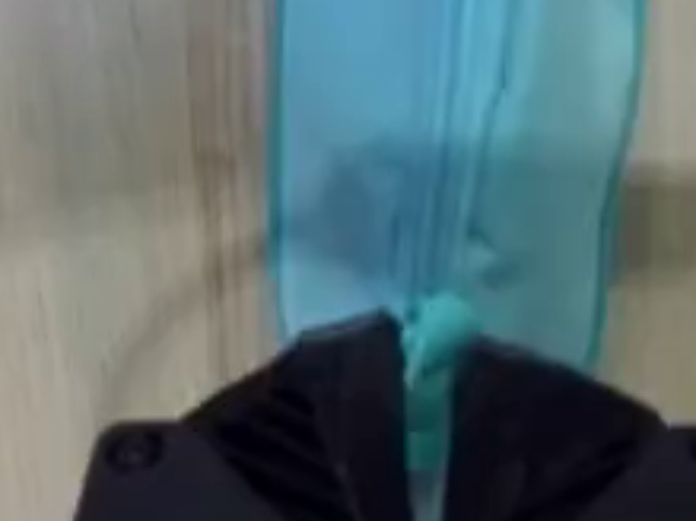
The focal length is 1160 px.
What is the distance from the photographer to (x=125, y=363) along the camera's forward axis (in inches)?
12.48

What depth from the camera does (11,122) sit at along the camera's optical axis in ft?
1.022

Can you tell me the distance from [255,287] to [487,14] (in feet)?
0.393

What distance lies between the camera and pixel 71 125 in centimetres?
30.9

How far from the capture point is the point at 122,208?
1.019ft

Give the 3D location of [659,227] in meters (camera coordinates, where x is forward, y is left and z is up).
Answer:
(0.290, -0.079, 0.008)

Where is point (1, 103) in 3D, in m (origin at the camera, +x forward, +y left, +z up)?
(0.311, 0.090, 0.041)

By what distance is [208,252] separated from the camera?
309 mm

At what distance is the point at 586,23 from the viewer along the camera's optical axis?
8.85 inches

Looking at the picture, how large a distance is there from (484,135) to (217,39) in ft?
0.359

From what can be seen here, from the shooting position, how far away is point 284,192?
0.933ft

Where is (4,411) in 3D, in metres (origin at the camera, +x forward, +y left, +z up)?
(0.324, 0.093, -0.041)

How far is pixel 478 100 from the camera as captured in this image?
8.39 inches

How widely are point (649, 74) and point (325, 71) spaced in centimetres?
8.5

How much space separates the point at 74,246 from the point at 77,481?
2.57 inches

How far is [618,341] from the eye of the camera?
0.296 m

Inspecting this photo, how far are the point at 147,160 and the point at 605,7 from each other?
0.132 metres
